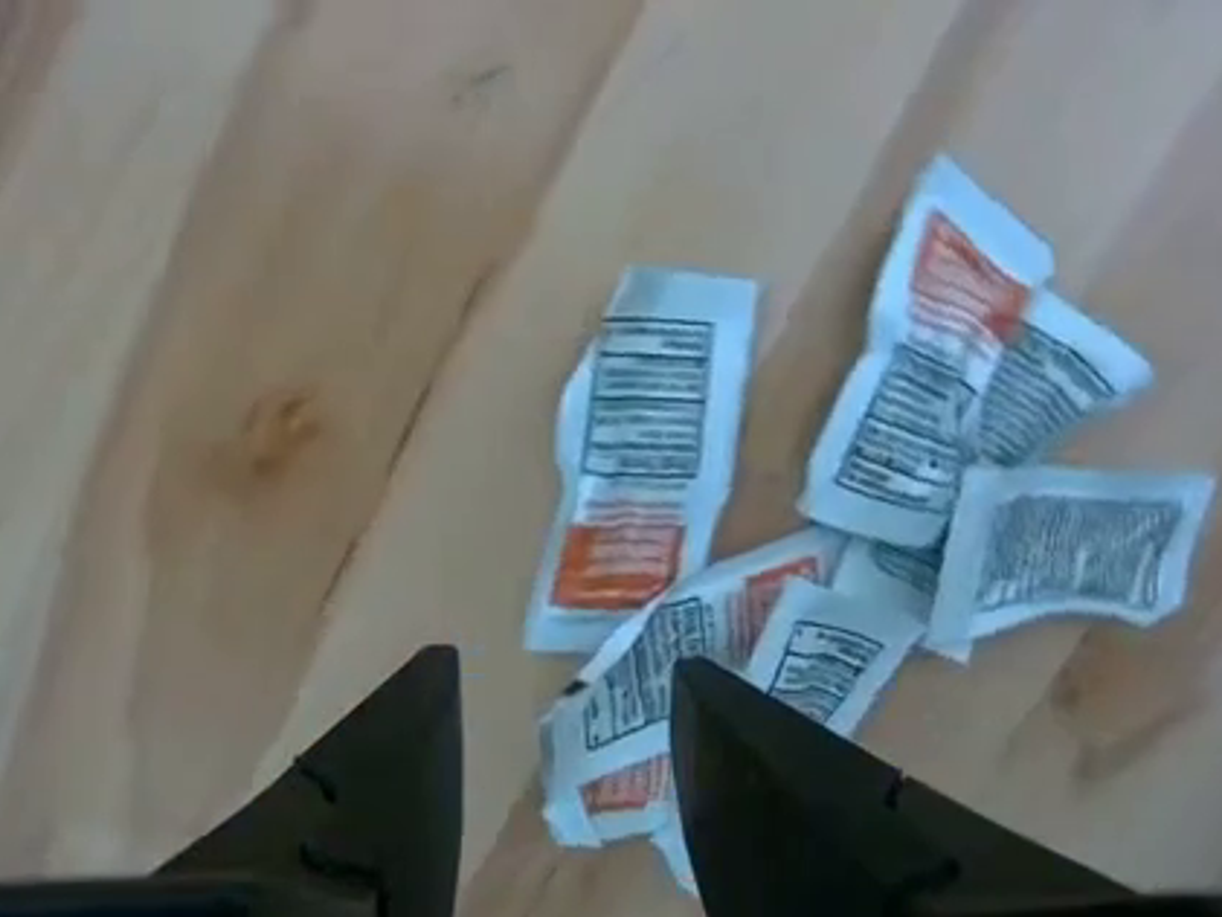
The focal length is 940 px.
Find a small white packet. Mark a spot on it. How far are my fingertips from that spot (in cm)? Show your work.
Where the fingertips would meet: pixel (579, 696), depth ≈ 11.0 cm
Small white packet: pixel (648, 425), depth ≈ 14.9 cm
Forward = object depth - fingertip depth = 14.9 - 11.0 = 3.9 cm
Right of the fingertips ≈ 1.5 cm
Down from the fingertips ≈ -3.6 cm
Distance = sqrt(forward^2 + right^2 + down^2) = sqrt(3.9^2 + 1.5^2 + (-3.6)^2) = 5.5 cm
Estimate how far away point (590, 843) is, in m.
0.17
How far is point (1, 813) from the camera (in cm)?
14.7
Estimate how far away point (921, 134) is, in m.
0.14
